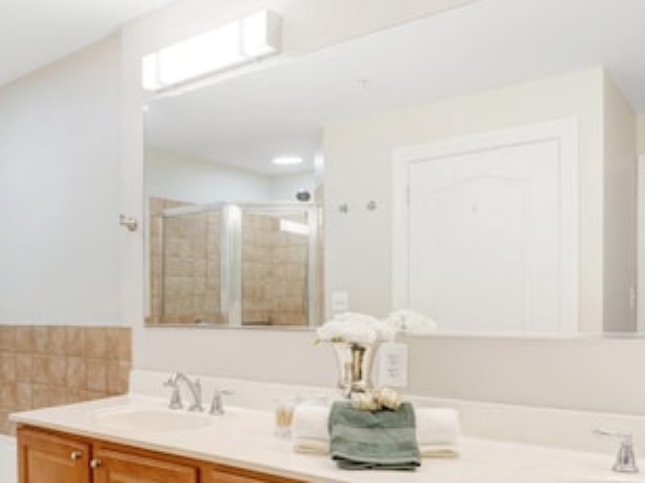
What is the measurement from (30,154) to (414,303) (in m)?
2.24

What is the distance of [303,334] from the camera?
210 cm

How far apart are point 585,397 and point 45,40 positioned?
99.5 inches

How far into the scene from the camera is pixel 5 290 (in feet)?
10.5

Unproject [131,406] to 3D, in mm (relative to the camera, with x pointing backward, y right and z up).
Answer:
(-2261, -716, -617)

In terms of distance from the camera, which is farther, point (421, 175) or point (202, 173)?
point (202, 173)

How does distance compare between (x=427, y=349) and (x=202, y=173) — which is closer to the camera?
(x=427, y=349)

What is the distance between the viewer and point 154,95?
2523mm

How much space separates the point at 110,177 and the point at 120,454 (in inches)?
56.1

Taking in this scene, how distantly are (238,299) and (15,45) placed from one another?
160cm

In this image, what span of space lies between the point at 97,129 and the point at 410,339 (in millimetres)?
1755

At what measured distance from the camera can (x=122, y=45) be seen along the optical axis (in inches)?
106

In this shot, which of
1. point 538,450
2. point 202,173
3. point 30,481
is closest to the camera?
point 538,450

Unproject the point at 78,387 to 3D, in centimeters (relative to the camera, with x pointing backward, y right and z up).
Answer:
(-275, -111, -67)

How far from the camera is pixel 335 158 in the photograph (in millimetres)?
2061

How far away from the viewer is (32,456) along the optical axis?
6.40 ft

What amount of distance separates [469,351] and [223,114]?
121cm

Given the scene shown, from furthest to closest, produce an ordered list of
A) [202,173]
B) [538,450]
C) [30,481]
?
[202,173], [30,481], [538,450]

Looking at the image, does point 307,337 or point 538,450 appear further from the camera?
point 307,337

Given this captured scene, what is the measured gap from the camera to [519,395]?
1730 mm

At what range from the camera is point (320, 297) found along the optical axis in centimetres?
205

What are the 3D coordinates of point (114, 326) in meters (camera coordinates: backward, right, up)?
(-2.67, -0.91, -0.37)

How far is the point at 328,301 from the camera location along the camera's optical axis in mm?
2033
